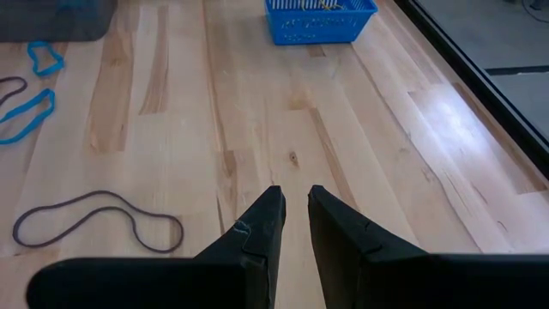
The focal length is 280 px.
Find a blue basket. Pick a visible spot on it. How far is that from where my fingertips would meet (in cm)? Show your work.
Where the fingertips would meet: at (300, 200), depth ≈ 10.9 cm
Blue basket: at (313, 25), depth ≈ 38.2 cm
Ahead = object depth − fingertip depth = 38.2 − 10.9 = 27.3 cm
Right of the fingertips ≈ 4.5 cm
Down from the fingertips ≈ -19.3 cm
Total distance = √(ahead² + right² + down²) = √(27.3² + 4.5² + (-19.3)²) = 33.7 cm
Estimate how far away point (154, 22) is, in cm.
41.9
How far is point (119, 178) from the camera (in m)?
0.268
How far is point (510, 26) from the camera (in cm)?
213.3
